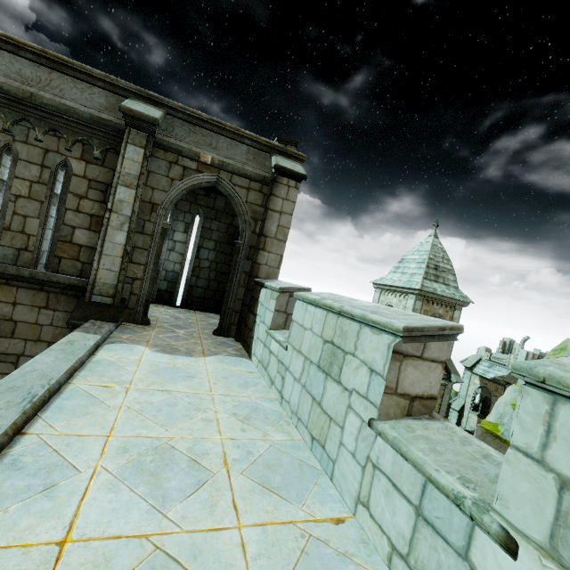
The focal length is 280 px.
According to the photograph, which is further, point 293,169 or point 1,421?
point 293,169

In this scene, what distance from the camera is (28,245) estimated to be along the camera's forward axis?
242 inches

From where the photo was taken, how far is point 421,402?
8.22 feet

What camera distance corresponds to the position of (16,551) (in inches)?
62.3

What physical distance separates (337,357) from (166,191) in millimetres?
5794

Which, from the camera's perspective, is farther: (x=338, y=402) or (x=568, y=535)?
(x=338, y=402)

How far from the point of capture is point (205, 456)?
271cm

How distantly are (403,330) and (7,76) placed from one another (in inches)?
339

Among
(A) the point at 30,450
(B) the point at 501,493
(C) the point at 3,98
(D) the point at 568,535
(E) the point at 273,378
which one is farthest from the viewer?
(C) the point at 3,98

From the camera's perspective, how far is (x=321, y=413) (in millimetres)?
3156

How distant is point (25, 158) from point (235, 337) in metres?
5.97

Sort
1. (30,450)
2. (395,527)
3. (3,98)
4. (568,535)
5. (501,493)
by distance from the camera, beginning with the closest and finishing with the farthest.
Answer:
(568,535) < (501,493) < (395,527) < (30,450) < (3,98)

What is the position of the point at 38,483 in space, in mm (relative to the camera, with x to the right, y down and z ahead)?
(-1755, 1412, 2031)

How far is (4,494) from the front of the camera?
1.89 m

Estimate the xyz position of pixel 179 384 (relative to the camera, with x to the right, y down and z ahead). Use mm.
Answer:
(-1523, 1433, 4113)

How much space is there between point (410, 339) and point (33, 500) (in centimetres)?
293

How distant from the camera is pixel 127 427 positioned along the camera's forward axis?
9.42 feet

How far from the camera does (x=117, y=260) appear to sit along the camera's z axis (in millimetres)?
6363

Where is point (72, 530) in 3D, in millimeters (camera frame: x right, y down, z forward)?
(-1315, 1519, 1765)

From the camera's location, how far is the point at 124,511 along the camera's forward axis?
6.45ft

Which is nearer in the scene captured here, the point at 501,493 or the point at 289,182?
the point at 501,493

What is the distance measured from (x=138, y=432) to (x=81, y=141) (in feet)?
21.4

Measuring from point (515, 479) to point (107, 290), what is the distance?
715cm
